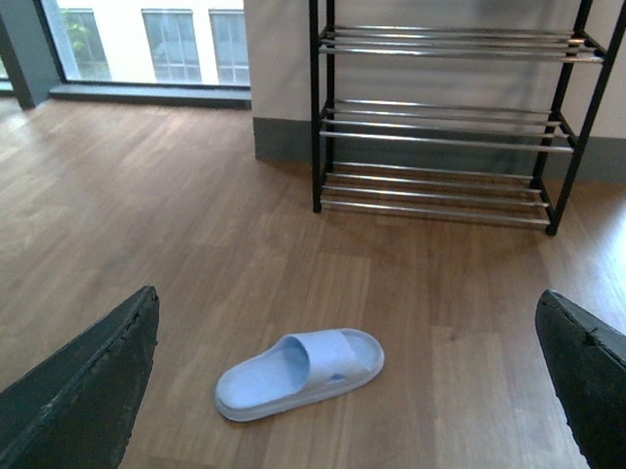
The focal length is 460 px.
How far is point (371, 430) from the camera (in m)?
0.604
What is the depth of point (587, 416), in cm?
8.1
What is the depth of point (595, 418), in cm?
8.0
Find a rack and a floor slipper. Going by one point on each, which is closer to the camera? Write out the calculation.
Rack: pixel (501, 199), depth ≈ 104.8 cm
Floor slipper: pixel (314, 366), depth ≈ 63.5 cm
Compare the depths: 63.5 < 104.8
Answer: floor slipper
